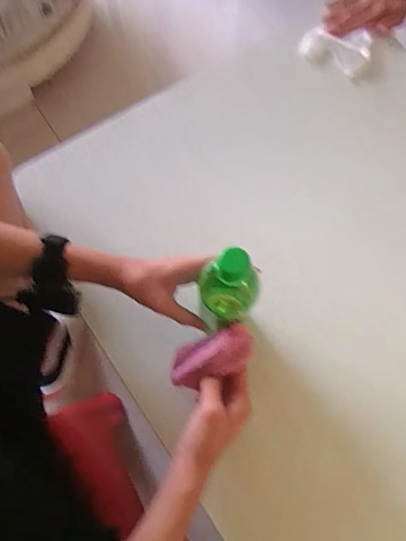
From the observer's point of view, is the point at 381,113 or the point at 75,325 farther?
the point at 75,325

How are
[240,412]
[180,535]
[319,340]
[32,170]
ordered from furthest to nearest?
[32,170] → [319,340] → [240,412] → [180,535]

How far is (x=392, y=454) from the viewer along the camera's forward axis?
50.0 centimetres

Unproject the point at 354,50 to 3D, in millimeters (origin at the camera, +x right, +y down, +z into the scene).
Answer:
(270, -393, 712)

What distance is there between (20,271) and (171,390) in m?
0.237

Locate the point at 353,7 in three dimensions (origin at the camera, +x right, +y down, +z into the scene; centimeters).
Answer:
(29.2, -51.2, 77.5)

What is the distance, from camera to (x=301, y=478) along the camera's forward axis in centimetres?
47.8

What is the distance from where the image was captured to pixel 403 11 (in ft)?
2.578

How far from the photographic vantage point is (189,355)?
0.455m

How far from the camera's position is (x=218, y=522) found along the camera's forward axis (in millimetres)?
463

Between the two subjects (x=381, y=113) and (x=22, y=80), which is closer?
(x=381, y=113)

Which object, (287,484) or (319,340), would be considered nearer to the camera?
(287,484)

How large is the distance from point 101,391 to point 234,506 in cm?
48.4

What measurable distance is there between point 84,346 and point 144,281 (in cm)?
49.7

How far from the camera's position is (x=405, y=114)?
657 mm

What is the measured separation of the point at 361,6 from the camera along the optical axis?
78.1 cm

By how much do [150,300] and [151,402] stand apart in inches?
5.95

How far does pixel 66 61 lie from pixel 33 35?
0.474ft

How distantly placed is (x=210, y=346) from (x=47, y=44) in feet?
3.181

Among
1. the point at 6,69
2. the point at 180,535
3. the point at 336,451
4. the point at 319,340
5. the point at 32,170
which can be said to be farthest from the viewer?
the point at 6,69

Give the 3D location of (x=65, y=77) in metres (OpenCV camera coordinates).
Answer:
(-0.398, -0.562, 1.159)

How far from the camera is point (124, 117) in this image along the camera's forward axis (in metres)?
0.680

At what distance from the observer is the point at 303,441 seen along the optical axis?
1.625ft
